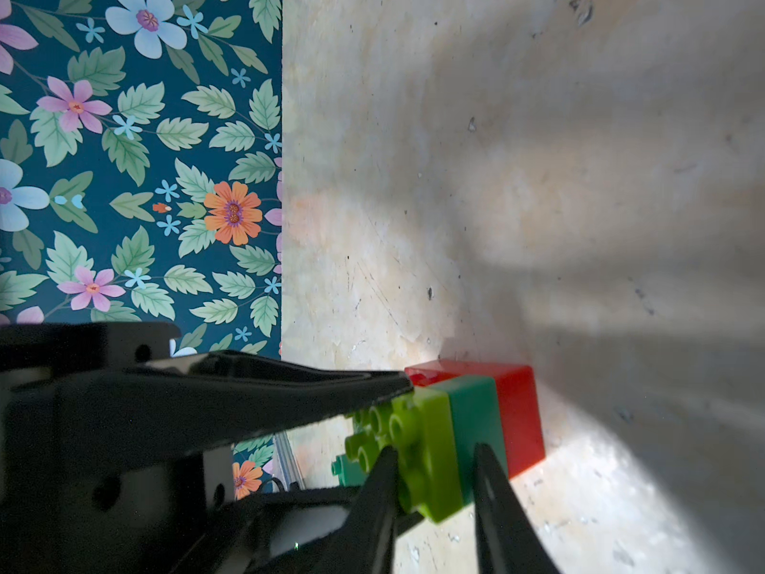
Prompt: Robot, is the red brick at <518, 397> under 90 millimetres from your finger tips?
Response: yes

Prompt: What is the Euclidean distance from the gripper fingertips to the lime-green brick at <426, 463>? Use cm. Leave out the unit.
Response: 0.7

